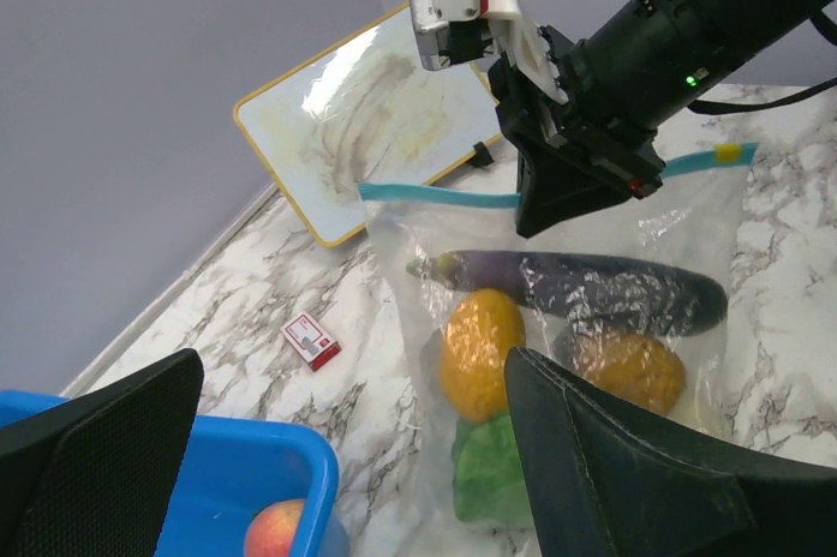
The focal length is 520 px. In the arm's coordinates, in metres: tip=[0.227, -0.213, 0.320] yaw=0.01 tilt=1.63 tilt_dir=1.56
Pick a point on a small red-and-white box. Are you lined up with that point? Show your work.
Small red-and-white box: pixel (308, 336)
Going straight down, the gripper lands: below the picture
Offset right in the picture ~ -0.158 m
Offset up in the picture ~ 0.265 m
Picture right, in the arm's axes = (cos(yaw), sin(yaw)) = (cos(0.01), sin(0.01)) = (1.000, 0.010)
Picture up, in the arm's axes = (-sin(yaw), cos(yaw)) = (-0.010, 1.000)
Move = offset right * picture right + offset up * picture up = -0.158 * (1.000, 0.010) + 0.265 * (-0.010, 1.000) = (-0.161, 0.263) m
New position = tip + move = (0.227, -0.213) + (-0.161, 0.263) = (0.066, 0.050) m
Distance to move = sqrt((-0.161)**2 + 0.263**2) = 0.308 m
Lined up (within 0.02 m)? 0.308 >= 0.02, so no
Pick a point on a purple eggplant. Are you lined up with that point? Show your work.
Purple eggplant: pixel (626, 293)
Going straight down, the gripper lands: below the picture
Offset right in the picture ~ 0.129 m
Offset up in the picture ~ 0.152 m
Picture right, in the arm's axes = (cos(yaw), sin(yaw)) = (cos(0.01), sin(0.01)) = (1.000, 0.010)
Picture up, in the arm's axes = (-sin(yaw), cos(yaw)) = (-0.010, 1.000)
Move = offset right * picture right + offset up * picture up = 0.129 * (1.000, 0.010) + 0.152 * (-0.010, 1.000) = (0.127, 0.153) m
New position = tip + move = (0.227, -0.213) + (0.127, 0.153) = (0.354, -0.060) m
Distance to move = sqrt(0.127**2 + 0.153**2) = 0.199 m
Lined up (within 0.02 m)? 0.199 >= 0.02, so no
